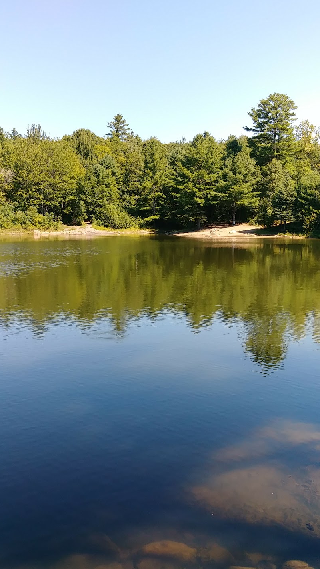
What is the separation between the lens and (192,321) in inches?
604

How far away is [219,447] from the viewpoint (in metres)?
6.99

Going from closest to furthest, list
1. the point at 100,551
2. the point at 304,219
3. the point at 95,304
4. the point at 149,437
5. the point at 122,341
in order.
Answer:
the point at 100,551, the point at 149,437, the point at 122,341, the point at 95,304, the point at 304,219

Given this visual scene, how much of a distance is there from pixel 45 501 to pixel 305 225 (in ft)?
194

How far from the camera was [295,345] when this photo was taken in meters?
12.6

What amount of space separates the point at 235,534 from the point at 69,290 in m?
16.3

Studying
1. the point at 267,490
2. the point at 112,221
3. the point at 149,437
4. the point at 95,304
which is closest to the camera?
the point at 267,490

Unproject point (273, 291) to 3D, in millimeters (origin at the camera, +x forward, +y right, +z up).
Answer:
(20413, 5644, -335)

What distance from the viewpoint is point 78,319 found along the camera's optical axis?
15329 millimetres

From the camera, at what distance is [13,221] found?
65.0m

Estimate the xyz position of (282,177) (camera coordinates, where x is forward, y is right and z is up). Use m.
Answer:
(63.67, 19.10, 16.70)

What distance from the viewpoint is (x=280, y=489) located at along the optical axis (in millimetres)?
5947

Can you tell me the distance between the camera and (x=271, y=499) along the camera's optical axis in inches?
226

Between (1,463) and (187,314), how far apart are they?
10.5 meters

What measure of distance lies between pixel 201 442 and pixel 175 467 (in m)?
0.88

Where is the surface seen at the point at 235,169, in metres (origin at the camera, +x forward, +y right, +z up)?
(64.46, 12.01, 18.32)

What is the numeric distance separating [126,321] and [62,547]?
1035 cm

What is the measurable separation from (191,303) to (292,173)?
57789mm

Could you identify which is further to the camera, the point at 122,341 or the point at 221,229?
the point at 221,229

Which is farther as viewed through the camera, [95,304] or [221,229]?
[221,229]

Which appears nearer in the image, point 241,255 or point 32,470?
point 32,470

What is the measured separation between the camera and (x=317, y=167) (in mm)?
69830

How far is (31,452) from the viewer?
6788mm
